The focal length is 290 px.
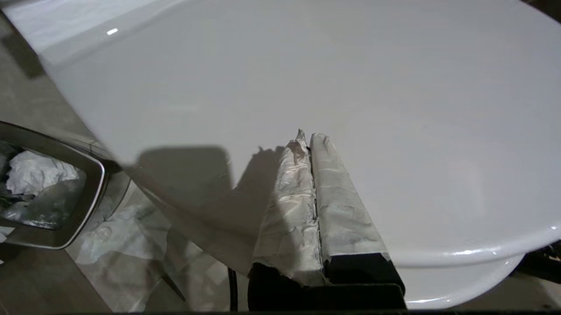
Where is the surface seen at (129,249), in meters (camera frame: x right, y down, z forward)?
(-0.422, 0.249, 0.786)

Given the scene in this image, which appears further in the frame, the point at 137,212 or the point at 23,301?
the point at 137,212

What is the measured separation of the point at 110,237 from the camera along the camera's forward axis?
77.3 cm

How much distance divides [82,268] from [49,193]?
28.0 cm

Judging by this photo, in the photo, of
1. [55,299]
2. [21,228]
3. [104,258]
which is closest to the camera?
[21,228]

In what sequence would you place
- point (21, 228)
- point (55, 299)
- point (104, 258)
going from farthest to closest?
point (104, 258), point (55, 299), point (21, 228)

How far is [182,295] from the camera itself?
0.826m

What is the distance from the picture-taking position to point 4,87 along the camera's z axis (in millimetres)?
736

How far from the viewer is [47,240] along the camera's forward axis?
490 mm

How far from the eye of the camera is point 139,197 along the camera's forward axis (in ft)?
2.630

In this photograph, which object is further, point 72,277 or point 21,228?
point 72,277

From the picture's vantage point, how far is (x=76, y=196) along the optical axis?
56.2 cm

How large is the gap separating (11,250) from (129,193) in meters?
0.264

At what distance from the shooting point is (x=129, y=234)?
0.790 m

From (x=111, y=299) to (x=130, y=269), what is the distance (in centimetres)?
9.2

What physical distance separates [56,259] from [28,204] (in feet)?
0.683

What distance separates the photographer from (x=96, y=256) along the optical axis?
0.755 m

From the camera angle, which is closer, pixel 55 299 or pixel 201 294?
pixel 55 299

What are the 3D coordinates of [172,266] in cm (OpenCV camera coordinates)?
(-31.9, 31.3, 82.8)

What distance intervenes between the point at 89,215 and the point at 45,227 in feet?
0.235

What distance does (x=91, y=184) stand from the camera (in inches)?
20.97

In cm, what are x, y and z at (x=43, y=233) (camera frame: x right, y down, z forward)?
(-41.7, 12.9, 49.1)

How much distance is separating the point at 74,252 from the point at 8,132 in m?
0.400
